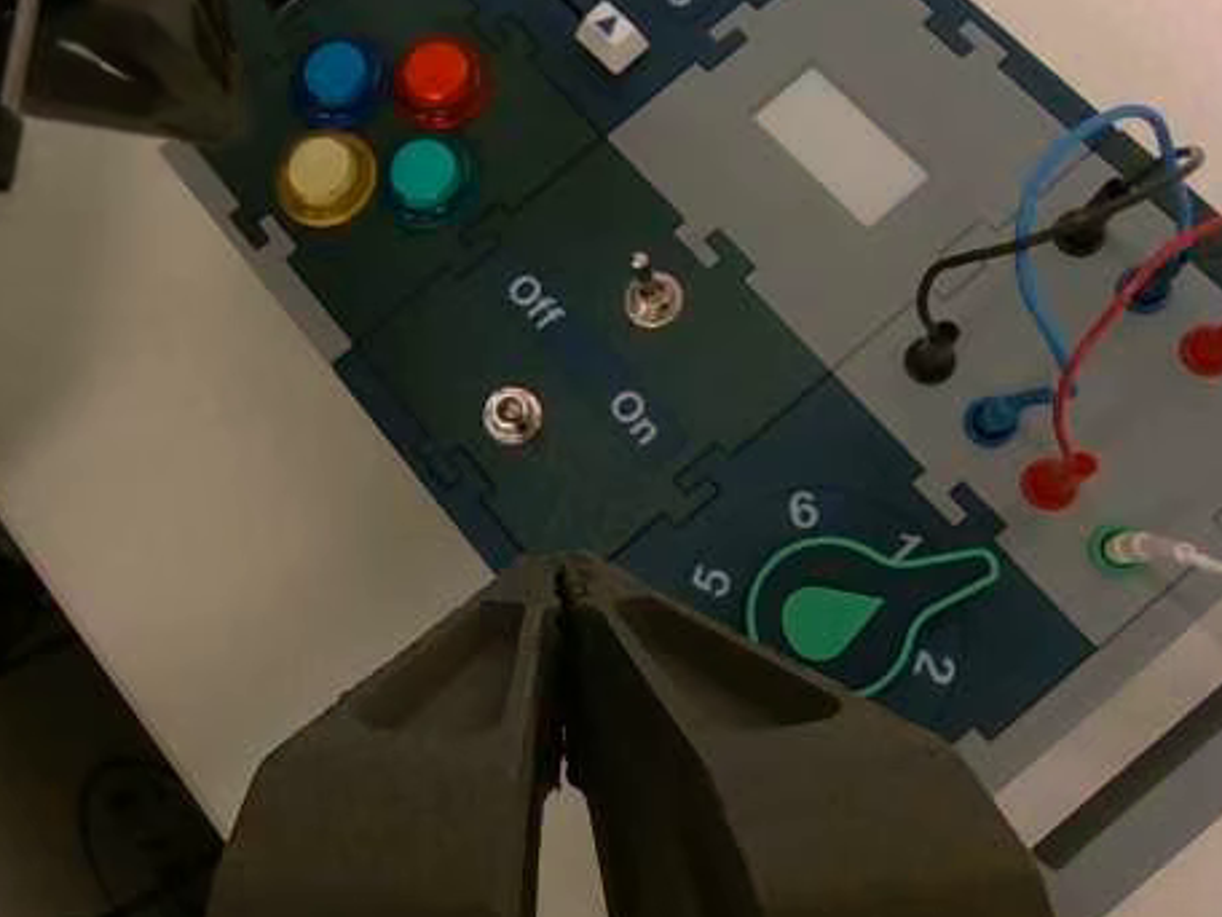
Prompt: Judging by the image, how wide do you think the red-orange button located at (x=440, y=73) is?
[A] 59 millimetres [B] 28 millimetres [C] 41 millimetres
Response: B

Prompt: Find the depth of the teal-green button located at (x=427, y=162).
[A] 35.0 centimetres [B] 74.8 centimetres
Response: A

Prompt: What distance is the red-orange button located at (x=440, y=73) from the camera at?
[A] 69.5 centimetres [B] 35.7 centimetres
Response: B

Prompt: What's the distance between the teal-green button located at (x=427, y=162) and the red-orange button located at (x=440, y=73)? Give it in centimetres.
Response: 3.0 centimetres

